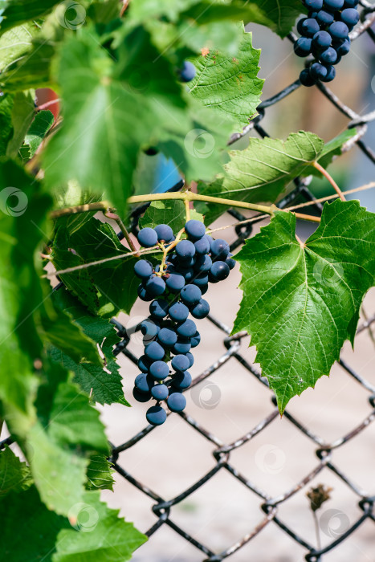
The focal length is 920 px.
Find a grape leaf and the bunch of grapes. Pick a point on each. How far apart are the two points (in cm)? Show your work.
Grape leaf: pixel (262, 171), depth ≈ 67.5 cm
Bunch of grapes: pixel (175, 310), depth ≈ 55.4 cm
Offset in the image plane ≈ 11.6 cm
Depth offset = 67.5 - 55.4 = 12.1 cm
Distance = √(offset in the image plane² + depth offset²) = √(11.6² + 12.1²) = 16.8 cm
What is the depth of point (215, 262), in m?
0.577
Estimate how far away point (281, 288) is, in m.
0.623
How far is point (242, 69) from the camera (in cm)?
60.9
